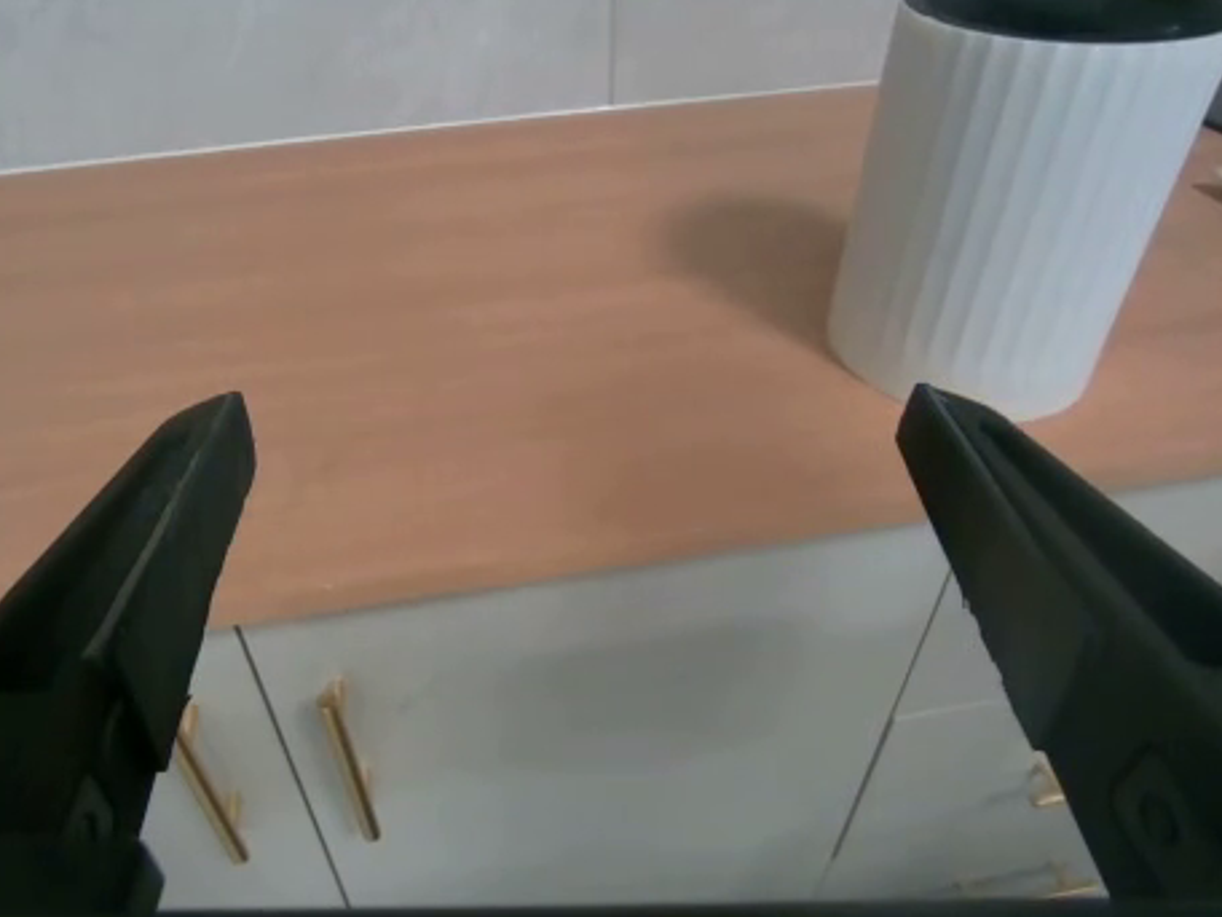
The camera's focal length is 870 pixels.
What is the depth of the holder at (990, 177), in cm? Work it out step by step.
True size ≈ 13.7 cm
Endpoints: (867, 151), (1157, 214)
Size in pixels = √((1157 − 867)² + (214 − 151)²) = 297 px
Distance = focal length × true size ÷ size in pixels = 870 × 13.7 ÷ 297 = 40.1 cm
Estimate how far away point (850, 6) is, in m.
0.848
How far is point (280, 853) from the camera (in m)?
0.566
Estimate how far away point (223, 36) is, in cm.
77.0
